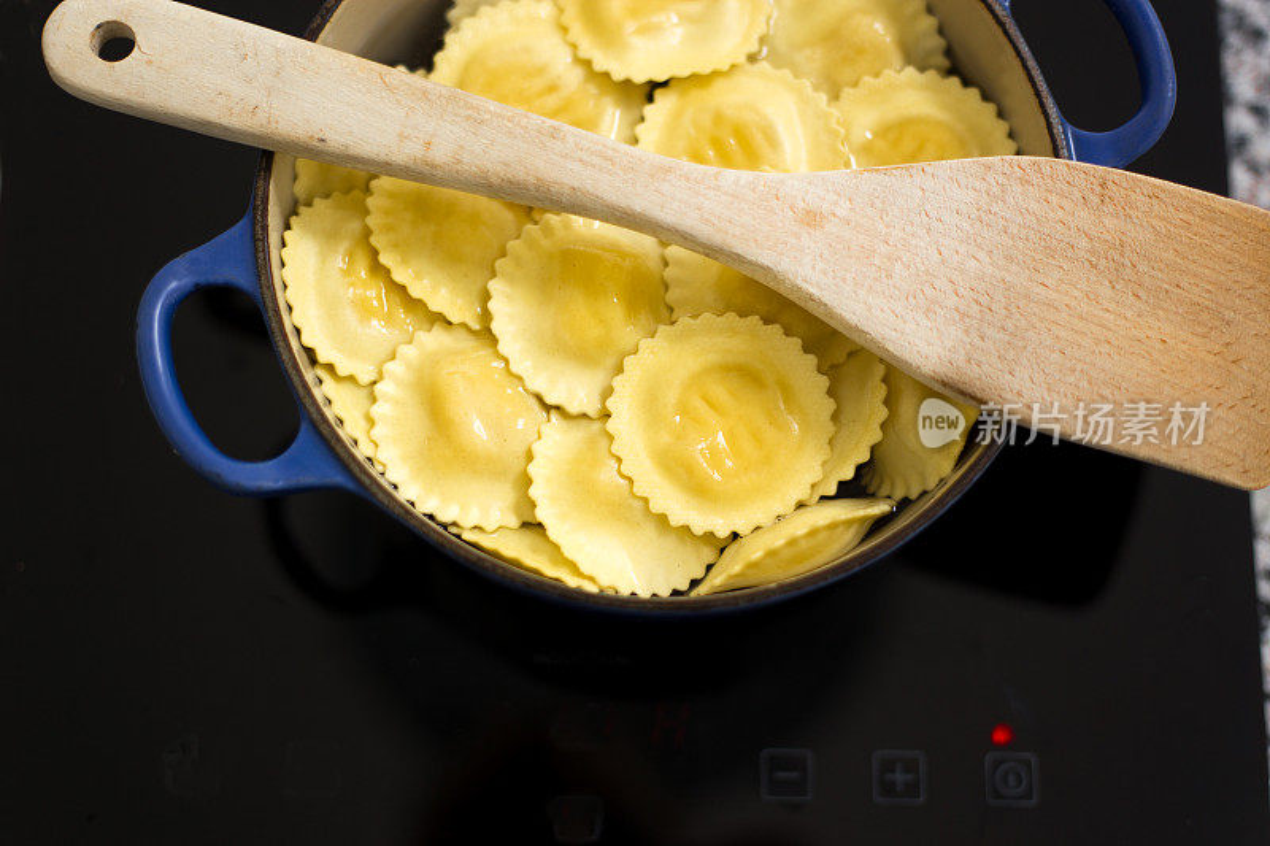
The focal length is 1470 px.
**How wide does the hand have to open to take the yellow pasta dough at (x=721, y=423)?**
0.062 m.

**What's the camera depth reading for the yellow pasta dough at (x=721, y=423)?**
0.417 m.

